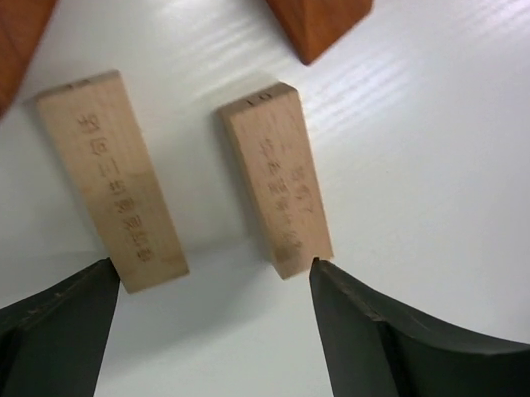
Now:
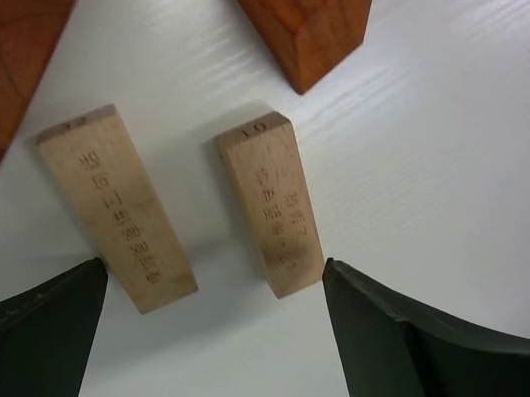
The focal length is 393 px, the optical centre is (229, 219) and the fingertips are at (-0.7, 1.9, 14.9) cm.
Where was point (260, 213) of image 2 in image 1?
[264, 187]
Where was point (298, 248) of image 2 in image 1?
[304, 226]
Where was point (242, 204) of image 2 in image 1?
[245, 176]
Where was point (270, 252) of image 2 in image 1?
[274, 229]
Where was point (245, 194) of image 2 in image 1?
[249, 166]
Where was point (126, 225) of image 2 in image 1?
[121, 196]
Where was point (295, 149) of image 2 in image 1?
[301, 121]
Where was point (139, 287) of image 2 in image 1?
[129, 264]
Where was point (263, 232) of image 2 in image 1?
[267, 208]
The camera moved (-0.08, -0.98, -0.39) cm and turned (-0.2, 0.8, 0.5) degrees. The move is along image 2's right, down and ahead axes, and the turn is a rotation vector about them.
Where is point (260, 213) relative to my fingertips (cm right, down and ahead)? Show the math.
In image 1: (264, 187)
Lens distortion: small
Without the rotation = (264, 187) rotated by (0.2, -0.8, -0.5) degrees = (258, 185)
Parallax in y = 185 − 213 = -28 px
Pixels from centre = 185 − 219 = -34 px
Depth = (focal length × move down − pixels from centre × move ahead) ÷ parallax = (393 × (-0.98) − (-34) × (-0.39)) ÷ (-28) = (-385.14 − 13.26) ÷ (-28) = -398.4 ÷ (-28) = 14.2 cm
Right of the camera = (x − centre x) × depth ÷ focal length = (260 − 229) × 14.2 ÷ 393 = 1.1 cm
Down from the camera = (y − centre y) × depth ÷ focal length = (213 − 219) × 14.2 ÷ 393 = -0.2 cm
Offset = (right, down, depth) − fingertips = (1.1, -0.2, 14.2) − (-0.7, 1.9, 14.9) = (1.8, -2.1, -0.7) cm
Between the fingers? no
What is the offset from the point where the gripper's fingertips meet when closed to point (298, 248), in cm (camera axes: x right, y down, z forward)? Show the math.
In image 1: (304, 226)
Lens distortion: small
Without the rotation = (304, 226) rotated by (0.2, -0.8, -0.5) degrees = (298, 224)
Parallax in y = 224 − 248 = -24 px
Pixels from centre = 224 − 219 = 5 px
Depth = (focal length × move down − pixels from centre × move ahead) ÷ parallax = (393 × (-0.98) − 5 × (-0.39)) ÷ (-24) = (-385.14 − (-1.95)) ÷ (-24) = -383.19 ÷ (-24) = 16.0 cm
Right of the camera = (x − centre x) × depth ÷ focal length = (298 − 229) × 16.0 ÷ 393 = 2.8 cm
Down from the camera = (y − centre y) × depth ÷ focal length = (248 − 219) × 16.0 ÷ 393 = 1.2 cm
Offset = (right, down, depth) − fingertips = (2.8, 1.2, 16.0) − (-0.7, 1.9, 14.9) = (3.5, -0.7, 1.1) cm
Between the fingers? maybe
